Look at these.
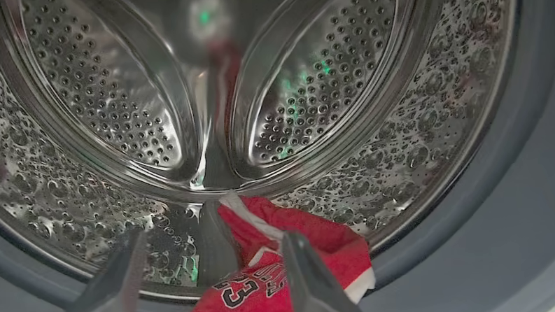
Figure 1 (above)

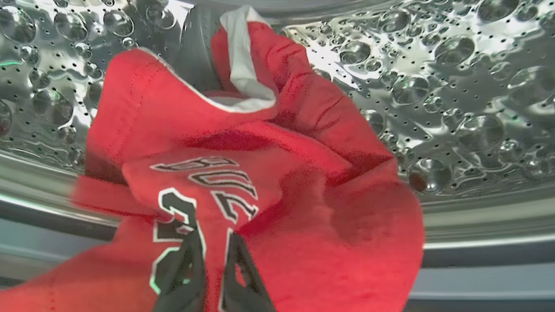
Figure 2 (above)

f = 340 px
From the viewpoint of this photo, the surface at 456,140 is 29.4cm away.
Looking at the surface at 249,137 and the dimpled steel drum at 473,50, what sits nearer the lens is the surface at 249,137.
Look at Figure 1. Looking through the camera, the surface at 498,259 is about 14.3cm away.
